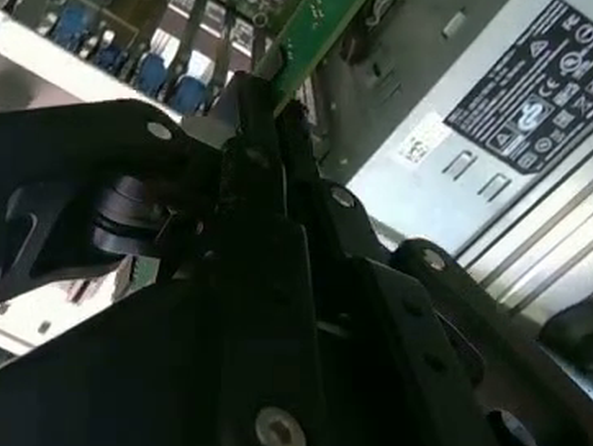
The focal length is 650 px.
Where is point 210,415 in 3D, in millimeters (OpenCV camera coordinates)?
(-9, 20, 70)

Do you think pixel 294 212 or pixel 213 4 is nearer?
pixel 294 212

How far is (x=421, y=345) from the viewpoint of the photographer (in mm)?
92

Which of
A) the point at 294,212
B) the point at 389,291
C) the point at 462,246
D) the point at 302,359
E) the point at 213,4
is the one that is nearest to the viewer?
the point at 302,359

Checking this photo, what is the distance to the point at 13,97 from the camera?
0.423m

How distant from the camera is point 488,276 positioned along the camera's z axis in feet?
1.785

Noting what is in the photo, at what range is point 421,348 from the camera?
0.299 ft

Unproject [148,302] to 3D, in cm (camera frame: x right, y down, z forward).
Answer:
(-1.9, 1.0, 8.4)

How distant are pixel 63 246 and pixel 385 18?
0.285 metres

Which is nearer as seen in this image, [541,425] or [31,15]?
[541,425]

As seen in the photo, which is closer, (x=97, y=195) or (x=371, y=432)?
(x=371, y=432)

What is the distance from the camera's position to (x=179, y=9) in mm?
337

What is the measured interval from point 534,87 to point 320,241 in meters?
0.182

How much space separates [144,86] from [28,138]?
0.629ft

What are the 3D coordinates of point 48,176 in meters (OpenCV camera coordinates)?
(-0.036, -0.007, 0.091)

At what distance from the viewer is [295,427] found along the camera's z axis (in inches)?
2.77

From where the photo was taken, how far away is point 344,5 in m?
0.157

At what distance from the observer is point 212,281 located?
3.45 inches

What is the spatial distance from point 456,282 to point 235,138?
1.98 inches

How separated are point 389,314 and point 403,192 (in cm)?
20.4

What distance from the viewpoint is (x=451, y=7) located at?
28.8 centimetres

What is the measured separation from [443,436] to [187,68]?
0.248 metres

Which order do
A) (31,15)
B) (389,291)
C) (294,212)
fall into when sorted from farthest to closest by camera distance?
(31,15), (294,212), (389,291)
